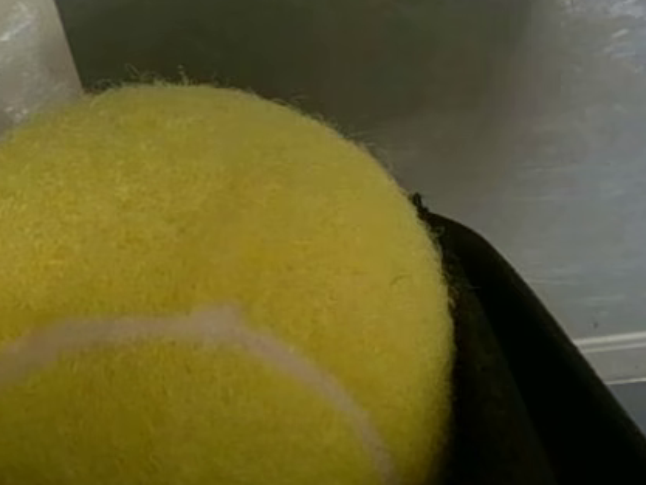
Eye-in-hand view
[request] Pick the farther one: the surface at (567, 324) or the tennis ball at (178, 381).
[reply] As for the surface at (567, 324) and the tennis ball at (178, 381), the farther away is the surface at (567, 324).
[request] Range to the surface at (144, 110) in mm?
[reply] From where the picture was taken, the surface at (144, 110) is about 107 millimeters away.
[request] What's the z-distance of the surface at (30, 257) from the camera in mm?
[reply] The surface at (30, 257) is at a depth of 95 millimeters.
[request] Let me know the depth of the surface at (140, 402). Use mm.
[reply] The surface at (140, 402) sits 92 millimeters from the camera.
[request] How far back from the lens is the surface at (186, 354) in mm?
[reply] Measured from the camera, the surface at (186, 354) is 92 millimeters away.
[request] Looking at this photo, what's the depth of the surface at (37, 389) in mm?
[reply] By my estimate, the surface at (37, 389) is 91 millimeters from the camera.
